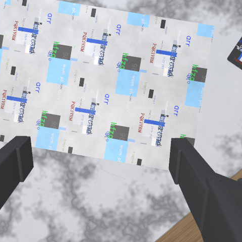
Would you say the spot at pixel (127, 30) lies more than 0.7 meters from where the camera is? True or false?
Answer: false
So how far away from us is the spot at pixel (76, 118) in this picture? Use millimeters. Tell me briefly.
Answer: The camera sees the spot at pixel (76, 118) at a depth of 333 millimeters.
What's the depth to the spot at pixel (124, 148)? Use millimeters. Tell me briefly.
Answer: The z-distance from the camera to the spot at pixel (124, 148) is 334 millimeters.
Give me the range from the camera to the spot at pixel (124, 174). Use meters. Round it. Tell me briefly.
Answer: The depth of the spot at pixel (124, 174) is 0.33 meters.
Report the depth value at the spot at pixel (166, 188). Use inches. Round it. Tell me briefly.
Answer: In camera coordinates, the spot at pixel (166, 188) has a depth of 13 inches.
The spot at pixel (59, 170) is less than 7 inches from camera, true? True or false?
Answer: false
